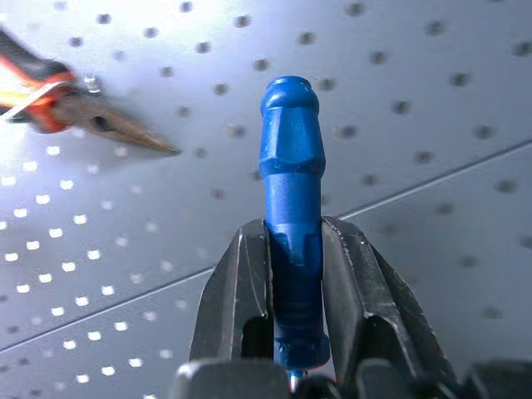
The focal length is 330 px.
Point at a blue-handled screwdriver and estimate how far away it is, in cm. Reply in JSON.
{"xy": [291, 209], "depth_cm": 8.8}
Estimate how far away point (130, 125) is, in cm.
16.9
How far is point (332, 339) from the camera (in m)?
0.075
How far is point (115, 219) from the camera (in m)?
0.184
